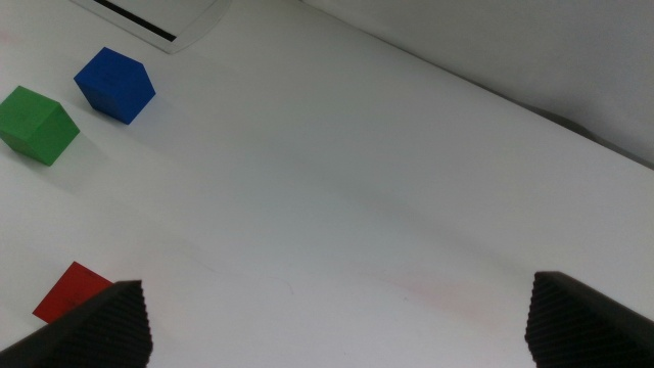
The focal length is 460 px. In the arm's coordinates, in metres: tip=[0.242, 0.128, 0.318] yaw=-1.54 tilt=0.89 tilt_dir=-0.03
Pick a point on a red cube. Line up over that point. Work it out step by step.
Red cube: at (72, 291)
Where the gripper would land: below the image
Gap right in the image ≈ -0.198 m
Gap up in the image ≈ 0.087 m
Image right, in the arm's axes = (cos(yaw), sin(yaw)) = (cos(-1.54), sin(-1.54)) = (0.031, -1.000)
Image up, in the arm's axes = (-sin(yaw), cos(yaw)) = (1.000, 0.031)
Move = gap right · image right + gap up · image up = -0.198 · (0.031, -1.000) + 0.087 · (1.000, 0.031) = (0.081, 0.201) m
Goal = tip + move = (0.242, 0.128) + (0.081, 0.201) = (0.323, 0.329) m
Distance to move = √(0.081² + 0.201²) = 0.217 m
Lined up before moving (within 0.02 m)? 0.217 ≥ 0.02, so no
